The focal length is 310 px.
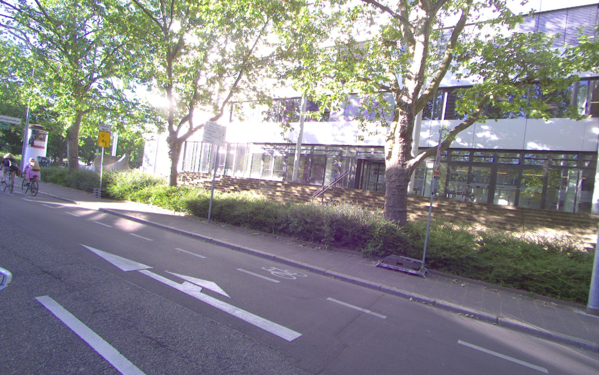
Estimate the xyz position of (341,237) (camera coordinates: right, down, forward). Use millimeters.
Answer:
(1195, 1156, 8997)

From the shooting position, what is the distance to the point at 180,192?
1333 cm

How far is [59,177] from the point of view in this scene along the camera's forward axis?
1853 centimetres

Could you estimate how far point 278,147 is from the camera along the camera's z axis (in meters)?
27.1

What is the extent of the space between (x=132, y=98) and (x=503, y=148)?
23.2m

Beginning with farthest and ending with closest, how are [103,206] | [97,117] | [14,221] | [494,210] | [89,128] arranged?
[97,117], [89,128], [494,210], [103,206], [14,221]

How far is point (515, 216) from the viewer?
525 inches

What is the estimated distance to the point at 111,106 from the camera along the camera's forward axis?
75.1 ft

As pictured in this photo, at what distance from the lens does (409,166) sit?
8589mm

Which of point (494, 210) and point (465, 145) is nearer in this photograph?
point (494, 210)

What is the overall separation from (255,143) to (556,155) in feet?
72.4

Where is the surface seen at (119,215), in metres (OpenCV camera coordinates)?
(-6.61, 0.68, 11.21)

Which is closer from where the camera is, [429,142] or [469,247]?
[469,247]

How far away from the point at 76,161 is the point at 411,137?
798 inches

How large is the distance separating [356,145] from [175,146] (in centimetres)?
1303

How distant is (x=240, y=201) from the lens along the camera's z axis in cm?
1235

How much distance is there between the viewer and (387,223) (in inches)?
331

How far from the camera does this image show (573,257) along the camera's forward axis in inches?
281

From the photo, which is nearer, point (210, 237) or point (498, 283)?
point (498, 283)

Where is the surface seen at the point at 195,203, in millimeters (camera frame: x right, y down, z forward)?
(-4172, 288, 12211)

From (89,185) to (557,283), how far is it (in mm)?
19353

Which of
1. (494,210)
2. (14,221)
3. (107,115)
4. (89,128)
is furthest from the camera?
(107,115)

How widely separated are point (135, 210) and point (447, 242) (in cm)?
1128
